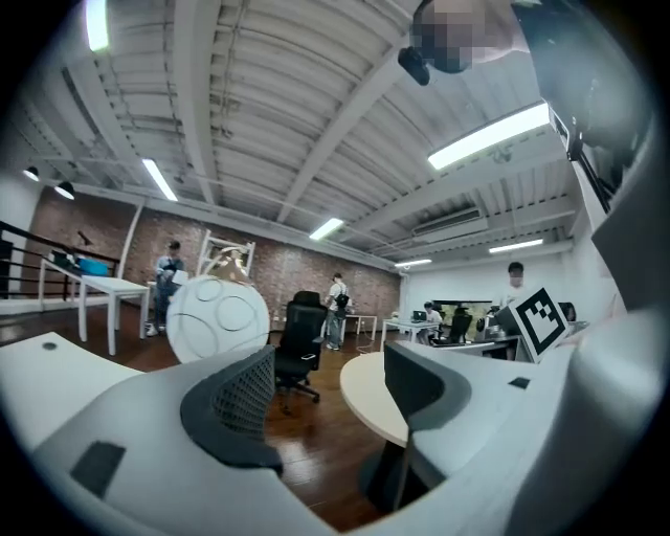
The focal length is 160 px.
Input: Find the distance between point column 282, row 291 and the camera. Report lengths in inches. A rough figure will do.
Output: 157
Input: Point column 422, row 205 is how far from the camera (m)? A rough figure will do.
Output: 2.30
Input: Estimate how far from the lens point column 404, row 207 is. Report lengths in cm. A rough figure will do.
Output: 260
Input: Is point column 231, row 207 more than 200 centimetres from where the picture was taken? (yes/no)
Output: Yes
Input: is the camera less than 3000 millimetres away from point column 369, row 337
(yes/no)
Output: No
